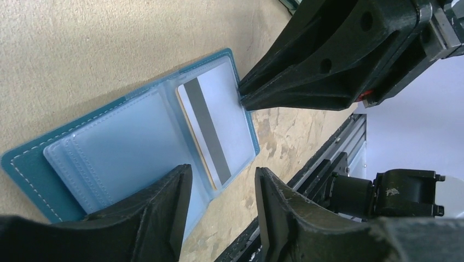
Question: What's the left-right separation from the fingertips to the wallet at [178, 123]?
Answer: Left 3.0 centimetres

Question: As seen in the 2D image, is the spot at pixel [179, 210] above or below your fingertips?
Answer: Below

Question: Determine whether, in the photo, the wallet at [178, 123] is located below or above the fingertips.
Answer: Above

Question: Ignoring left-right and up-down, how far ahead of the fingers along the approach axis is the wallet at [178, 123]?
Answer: Approximately 2.6 centimetres

